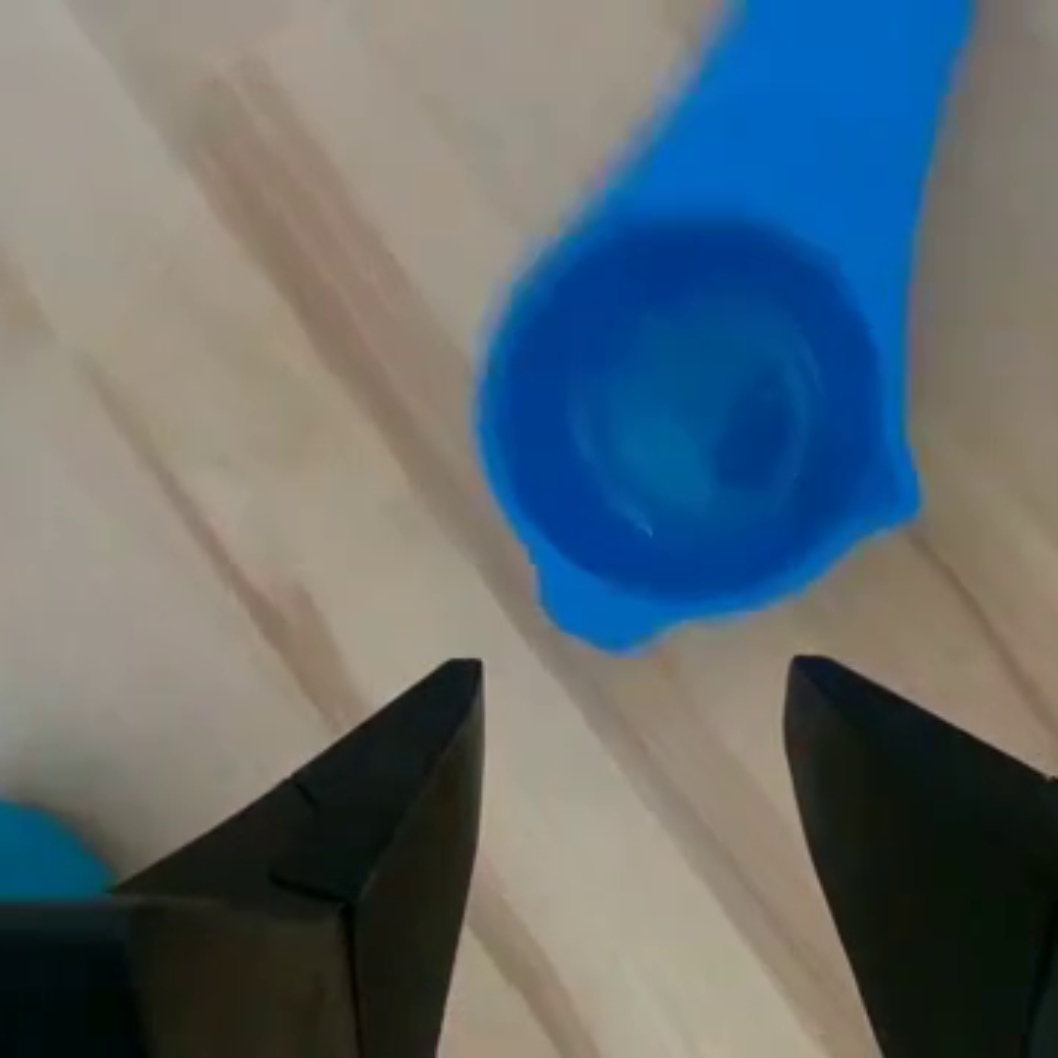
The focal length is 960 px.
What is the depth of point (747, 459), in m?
0.17
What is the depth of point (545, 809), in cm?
19.2
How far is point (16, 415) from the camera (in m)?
0.22
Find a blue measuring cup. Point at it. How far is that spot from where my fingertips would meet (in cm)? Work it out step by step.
Where the fingertips would meet: pixel (653, 704), depth ≈ 11.0 cm
Blue measuring cup: pixel (692, 383), depth ≈ 17.4 cm
Forward = object depth − fingertip depth = 17.4 − 11.0 = 6.4 cm
Right of the fingertips ≈ 1.3 cm
Down from the fingertips ≈ -4.7 cm
Total distance = √(forward² + right² + down²) = √(6.4² + 1.3² + (-4.7)²) = 8.0 cm
